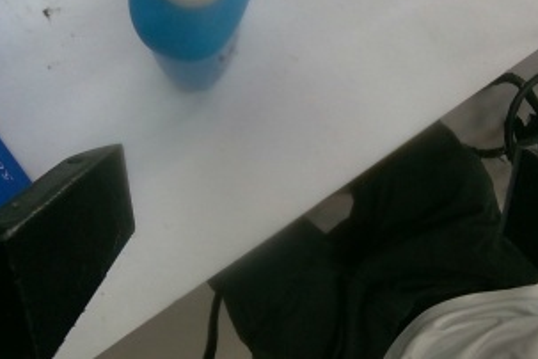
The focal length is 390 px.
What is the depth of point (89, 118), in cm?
31.7
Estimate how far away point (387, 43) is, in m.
0.36
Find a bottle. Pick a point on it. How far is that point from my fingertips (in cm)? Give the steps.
Where the fingertips would meet: pixel (310, 171), depth ≈ 11.4 cm
Bottle: pixel (194, 0), depth ≈ 14.7 cm
Forward = object depth - fingertip depth = 14.7 - 11.4 = 3.3 cm
Right of the fingertips ≈ -4.1 cm
Down from the fingertips ≈ -6.3 cm
Straight-line distance = √(forward² + right² + down²) = √(3.3² + (-4.1)² + (-6.3)²) = 8.2 cm
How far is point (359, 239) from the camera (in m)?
0.53
